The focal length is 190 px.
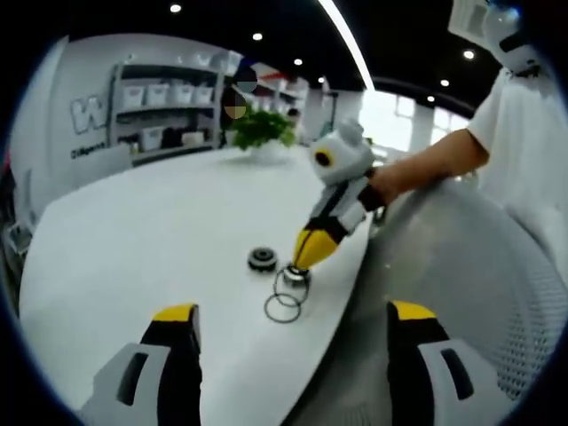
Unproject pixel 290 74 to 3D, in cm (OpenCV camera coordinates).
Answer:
(3.0, -337.1, 347.5)

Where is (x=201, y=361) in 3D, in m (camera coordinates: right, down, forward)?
(-0.087, 0.142, 0.133)

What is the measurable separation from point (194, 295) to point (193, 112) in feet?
9.62

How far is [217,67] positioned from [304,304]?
114.25 inches

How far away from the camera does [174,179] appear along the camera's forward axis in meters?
0.62

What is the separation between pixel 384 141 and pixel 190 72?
4557 millimetres

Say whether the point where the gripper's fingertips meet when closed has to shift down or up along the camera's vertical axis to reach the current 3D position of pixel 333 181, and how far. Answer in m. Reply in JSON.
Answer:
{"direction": "up", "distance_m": 0.110}

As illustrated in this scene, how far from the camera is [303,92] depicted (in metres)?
3.97

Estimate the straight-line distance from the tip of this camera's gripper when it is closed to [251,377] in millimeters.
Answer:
100

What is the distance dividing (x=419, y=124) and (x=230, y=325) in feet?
18.05

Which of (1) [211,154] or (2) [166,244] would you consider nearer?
(2) [166,244]

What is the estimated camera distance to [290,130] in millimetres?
898

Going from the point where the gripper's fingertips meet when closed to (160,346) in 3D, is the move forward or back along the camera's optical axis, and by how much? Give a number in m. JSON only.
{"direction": "back", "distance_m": 0.062}

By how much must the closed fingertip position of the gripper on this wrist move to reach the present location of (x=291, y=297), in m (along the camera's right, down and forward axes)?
(-0.001, 0.043, 0.112)

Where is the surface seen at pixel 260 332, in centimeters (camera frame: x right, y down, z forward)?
(-3.1, 12.4, 17.8)

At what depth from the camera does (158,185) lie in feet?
1.85

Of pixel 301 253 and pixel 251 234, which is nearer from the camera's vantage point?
pixel 301 253

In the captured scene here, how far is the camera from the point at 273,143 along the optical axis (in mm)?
891

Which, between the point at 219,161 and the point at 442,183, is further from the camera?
the point at 219,161

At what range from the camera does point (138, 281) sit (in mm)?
201

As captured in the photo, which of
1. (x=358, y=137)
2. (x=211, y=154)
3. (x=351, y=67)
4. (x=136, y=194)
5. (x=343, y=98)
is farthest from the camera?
(x=343, y=98)

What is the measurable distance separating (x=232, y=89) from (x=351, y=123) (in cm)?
173.0

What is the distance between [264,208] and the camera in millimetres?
459

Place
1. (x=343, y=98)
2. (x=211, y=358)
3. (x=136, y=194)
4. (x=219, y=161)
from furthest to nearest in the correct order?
(x=343, y=98), (x=219, y=161), (x=136, y=194), (x=211, y=358)

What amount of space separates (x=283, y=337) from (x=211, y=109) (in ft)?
9.92

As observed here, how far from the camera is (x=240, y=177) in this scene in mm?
684

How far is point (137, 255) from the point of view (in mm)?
248
